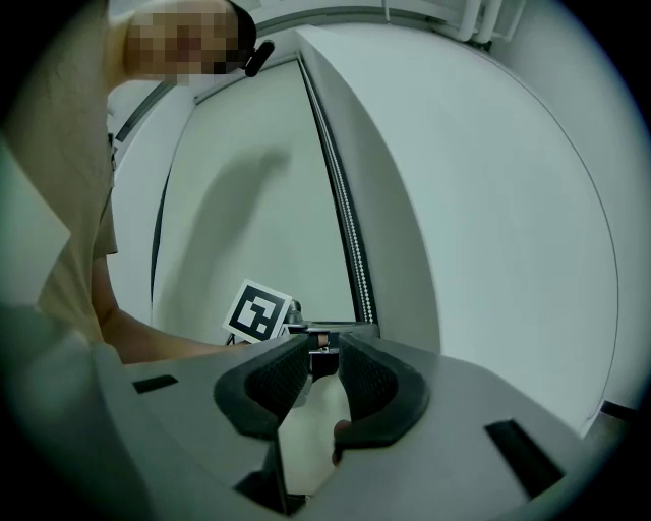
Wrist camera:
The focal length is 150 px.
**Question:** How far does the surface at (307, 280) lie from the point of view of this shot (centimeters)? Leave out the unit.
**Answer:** 30.6

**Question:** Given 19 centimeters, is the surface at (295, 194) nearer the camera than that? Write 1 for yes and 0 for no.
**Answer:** 0

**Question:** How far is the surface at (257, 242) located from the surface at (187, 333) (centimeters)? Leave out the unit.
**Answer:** 33.0

